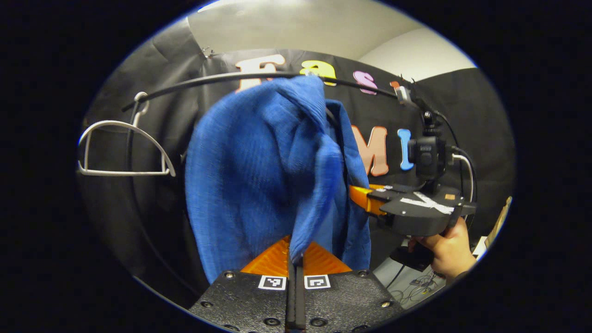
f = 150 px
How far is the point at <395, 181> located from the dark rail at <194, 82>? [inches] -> 37.1
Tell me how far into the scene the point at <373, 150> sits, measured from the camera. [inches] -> 26.1
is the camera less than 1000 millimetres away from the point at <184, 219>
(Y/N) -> Y
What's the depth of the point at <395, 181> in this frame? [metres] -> 0.696
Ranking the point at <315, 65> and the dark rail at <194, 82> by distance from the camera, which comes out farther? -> point at <315, 65>
